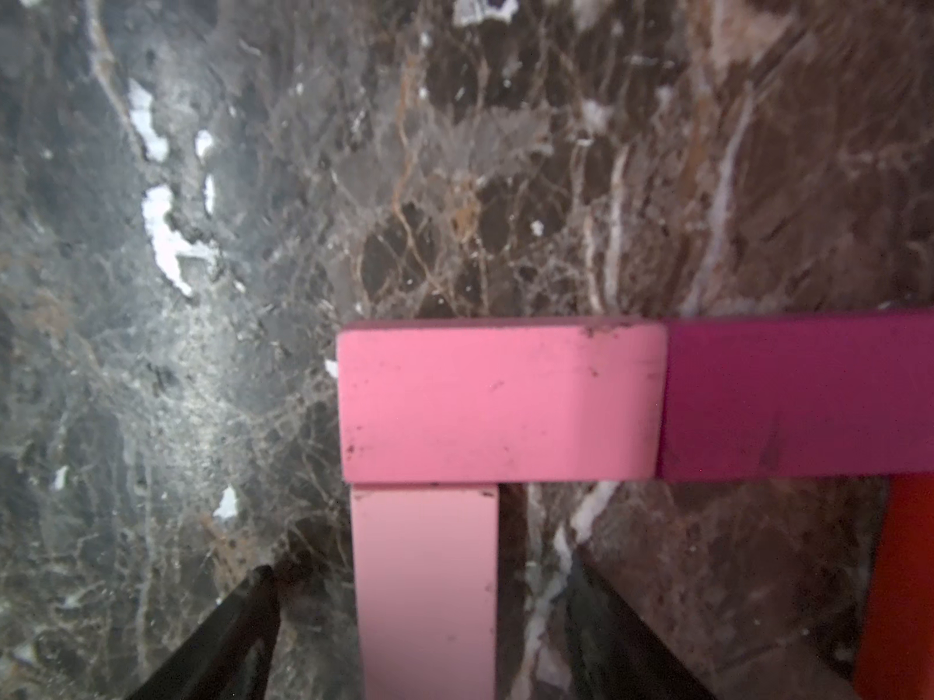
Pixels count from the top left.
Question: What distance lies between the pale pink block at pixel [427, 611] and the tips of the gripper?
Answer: ~0.013 m.

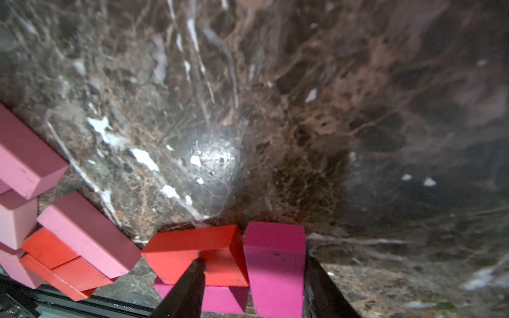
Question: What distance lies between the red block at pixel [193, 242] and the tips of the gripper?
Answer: ~0.034 m.

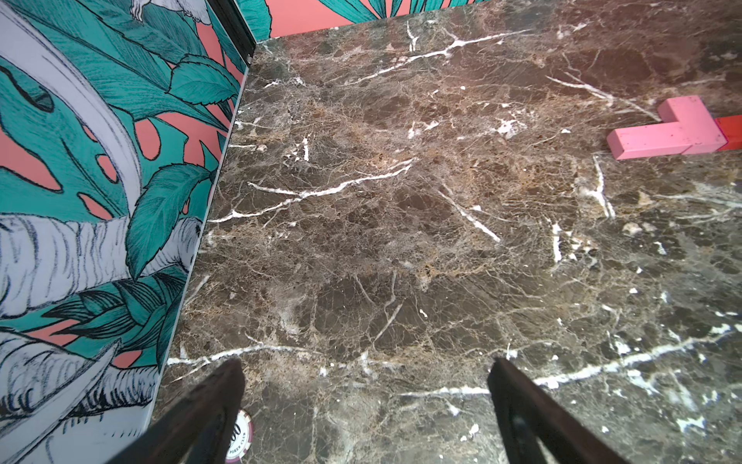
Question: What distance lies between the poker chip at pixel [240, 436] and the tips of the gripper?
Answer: ~0.240 m.

